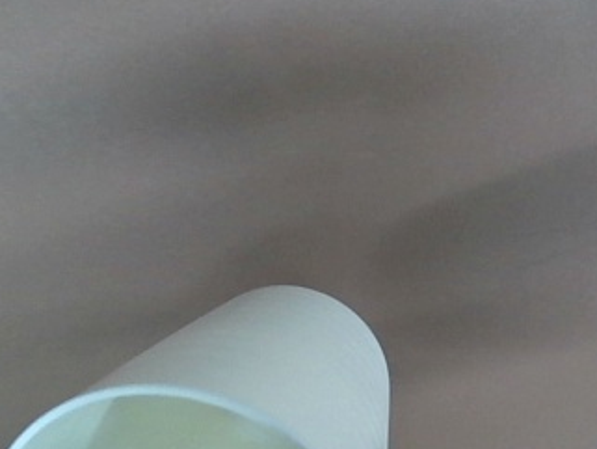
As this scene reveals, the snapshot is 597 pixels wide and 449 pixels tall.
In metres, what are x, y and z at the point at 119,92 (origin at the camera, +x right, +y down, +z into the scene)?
(-0.058, -0.044, 0.253)

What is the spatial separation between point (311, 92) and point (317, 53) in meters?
0.013

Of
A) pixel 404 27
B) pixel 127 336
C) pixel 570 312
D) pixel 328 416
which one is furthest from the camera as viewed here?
pixel 127 336

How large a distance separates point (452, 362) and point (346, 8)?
132 millimetres

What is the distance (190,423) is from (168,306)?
0.263 ft

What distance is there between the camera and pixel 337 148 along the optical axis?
9.70 inches

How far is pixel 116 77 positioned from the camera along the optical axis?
0.825 feet

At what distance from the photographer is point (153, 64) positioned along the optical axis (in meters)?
0.248

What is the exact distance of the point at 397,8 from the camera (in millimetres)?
229

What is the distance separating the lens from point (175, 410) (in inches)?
7.84

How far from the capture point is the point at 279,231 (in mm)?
260

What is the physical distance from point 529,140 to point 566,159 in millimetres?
15

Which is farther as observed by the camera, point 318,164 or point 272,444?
point 318,164

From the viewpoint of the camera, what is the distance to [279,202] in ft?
0.840

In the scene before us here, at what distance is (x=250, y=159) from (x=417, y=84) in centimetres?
6.3

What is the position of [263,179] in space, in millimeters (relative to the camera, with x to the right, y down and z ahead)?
(-11, -15, 255)

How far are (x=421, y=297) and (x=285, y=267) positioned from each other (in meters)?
0.050

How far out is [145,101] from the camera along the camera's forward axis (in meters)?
0.253

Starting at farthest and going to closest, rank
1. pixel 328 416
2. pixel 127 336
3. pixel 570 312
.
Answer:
pixel 127 336
pixel 570 312
pixel 328 416

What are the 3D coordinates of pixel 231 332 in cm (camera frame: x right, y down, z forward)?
(-1.4, 2.3, 16.0)

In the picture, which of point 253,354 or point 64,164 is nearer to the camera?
point 253,354

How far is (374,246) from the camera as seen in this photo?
0.256 metres

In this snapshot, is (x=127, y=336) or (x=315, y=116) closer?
(x=315, y=116)
